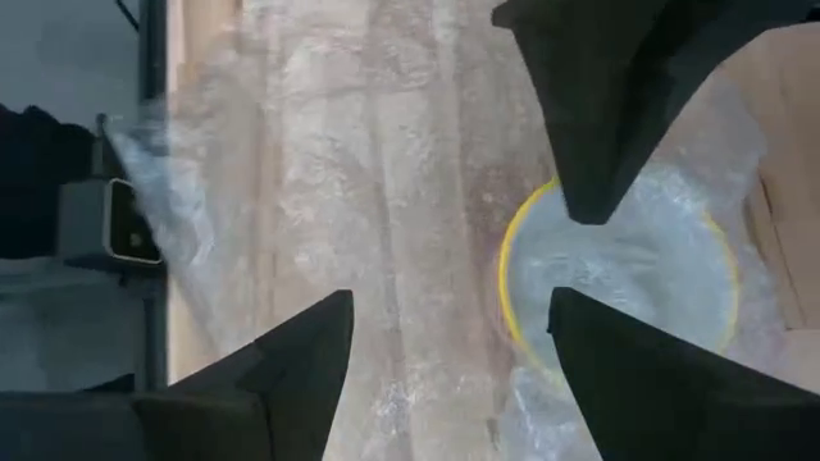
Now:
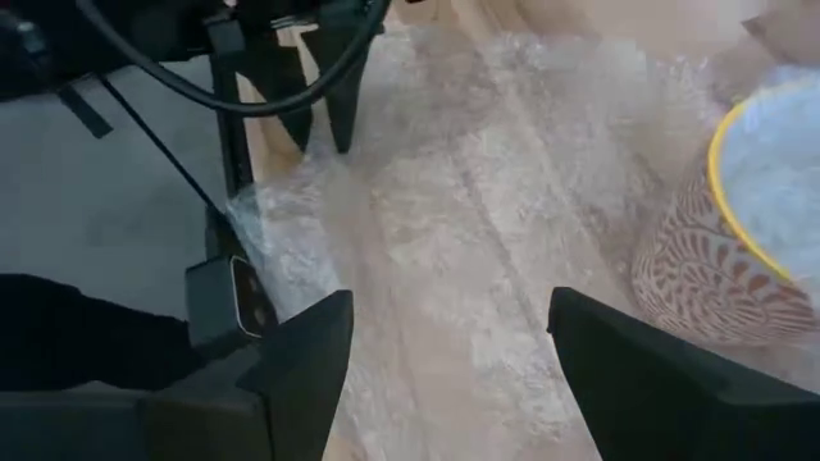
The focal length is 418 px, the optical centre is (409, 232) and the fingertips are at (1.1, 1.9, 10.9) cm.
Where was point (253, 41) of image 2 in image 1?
out of view
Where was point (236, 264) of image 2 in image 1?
[116, 186]
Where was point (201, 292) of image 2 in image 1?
[75, 210]
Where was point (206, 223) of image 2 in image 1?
[97, 134]
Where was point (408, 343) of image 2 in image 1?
[276, 298]
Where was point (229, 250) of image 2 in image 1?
[111, 170]
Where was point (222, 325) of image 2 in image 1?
[90, 246]
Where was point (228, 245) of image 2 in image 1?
[111, 164]
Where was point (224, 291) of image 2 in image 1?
[99, 212]
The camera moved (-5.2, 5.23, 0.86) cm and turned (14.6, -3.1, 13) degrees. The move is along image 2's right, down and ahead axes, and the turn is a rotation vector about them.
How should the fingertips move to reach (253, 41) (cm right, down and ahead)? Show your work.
Same point in image 1: out of view, so can't triangulate
Estimated depth: about 24.6 cm
Right of the camera: about -9.3 cm
Down from the camera: about -11.4 cm
Offset = (right, down, depth) - fingertips = (-9.3, -11.4, 24.6) - (1.1, 1.9, 10.9) = (-10.4, -13.3, 13.7) cm
Would closing now pinch that exact spot? no
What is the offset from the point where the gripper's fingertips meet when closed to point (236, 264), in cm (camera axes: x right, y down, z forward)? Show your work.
Same point in image 1: (116, 186)
Lens distortion: small
Without the rotation = (116, 186) rotated by (-14.6, 3.1, -13) degrees = (151, 356)
Parallax in y = 356 - 264 = 92 px
Pixels from centre = 356 - 232 = 124 px
Depth = (focal length * move down - pixels from centre * move ahead) / parallax = (418 * 5.23 - 124 * 0.86) / 92 = (2186.14 - 106.64) / 92 = 2079.5 / 92 = 22.6 cm
Right of the camera = (x - centre x) * depth / focal length = (236 - 409) * 22.6 / 418 = -9.4 cm
Down from the camera = (y - centre y) * depth / focal length = (264 - 232) * 22.6 / 418 = 1.7 cm
Offset = (right, down, depth) - fingertips = (-9.4, 1.7, 22.6) - (1.1, 1.9, 10.9) = (-10.5, -0.2, 11.7) cm
Would closing now pinch that exact spot? no
